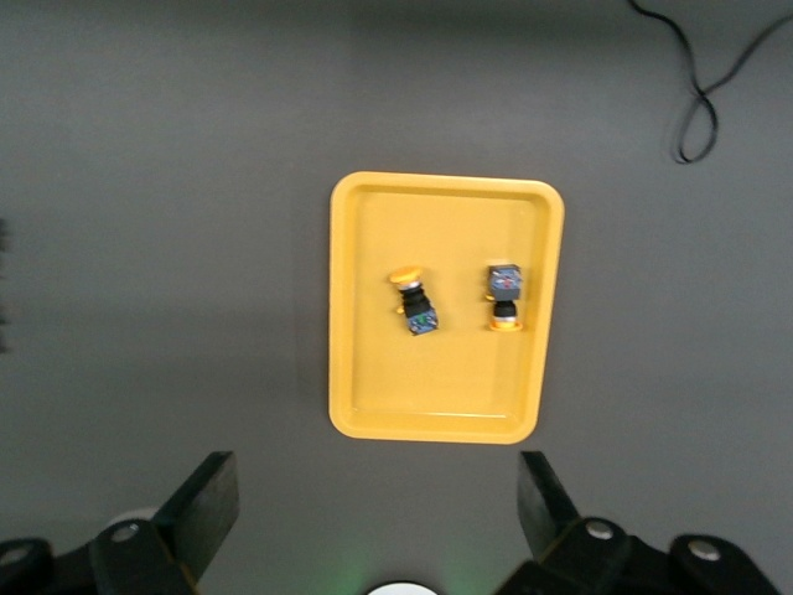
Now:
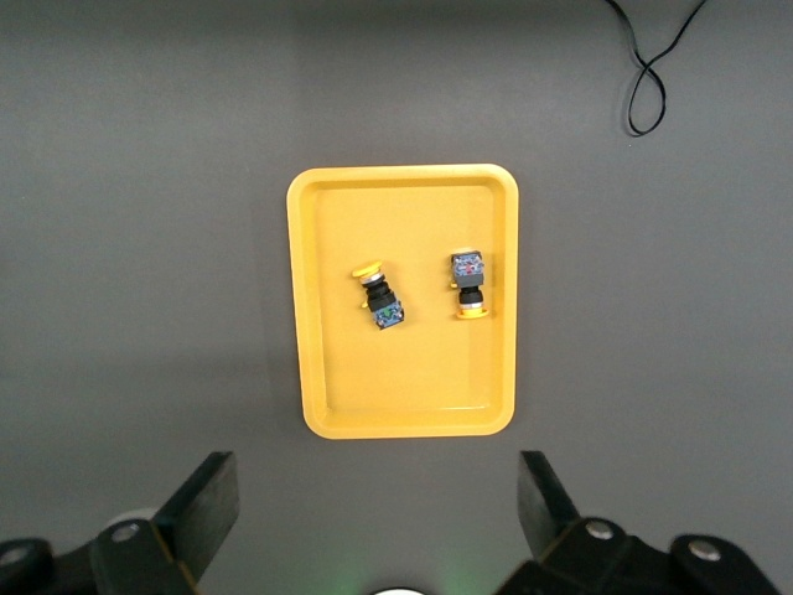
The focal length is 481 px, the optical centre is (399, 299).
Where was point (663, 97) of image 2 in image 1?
[714, 127]
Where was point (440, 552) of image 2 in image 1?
[448, 550]
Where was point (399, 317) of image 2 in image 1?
[433, 325]
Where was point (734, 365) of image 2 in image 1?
[750, 392]
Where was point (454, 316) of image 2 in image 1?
[486, 327]
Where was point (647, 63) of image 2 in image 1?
[703, 92]
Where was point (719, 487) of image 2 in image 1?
[721, 506]
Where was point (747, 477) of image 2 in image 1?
[749, 498]
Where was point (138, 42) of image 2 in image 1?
[189, 25]
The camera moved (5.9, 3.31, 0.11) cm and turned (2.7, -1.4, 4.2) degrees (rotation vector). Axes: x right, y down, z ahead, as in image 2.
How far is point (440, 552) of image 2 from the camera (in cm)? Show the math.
Match in image 1: (448, 550)
Lens distortion: small
With the camera's turn undone = (448, 550) rotated by (-2.7, 1.4, -4.2) degrees = (481, 576)
Disparity in x = 481 - 440 = 41 px
Pixels from centre = 481 - 399 = 82 px
Depth = (focal length * move right - pixels from centre * move ahead) / disparity = (481 * 5.9 - 82 * 0.11) / 41 = (2837.9 - 9.02) / 41 = 2828.88 / 41 = 69.0 cm
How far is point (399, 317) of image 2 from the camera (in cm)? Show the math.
Match in image 1: (433, 325)
Lens distortion: small
With the camera's turn undone = (433, 325) rotated by (-2.7, 1.4, -4.2) degrees = (448, 345)
Disparity in x = 448 - 399 = 49 px
Pixels from centre = 448 - 399 = 49 px
Depth = (focal length * move right - pixels from centre * move ahead) / disparity = (481 * 5.9 - 49 * 0.11) / 49 = (2837.9 - 5.39) / 49 = 2832.51 / 49 = 57.8 cm
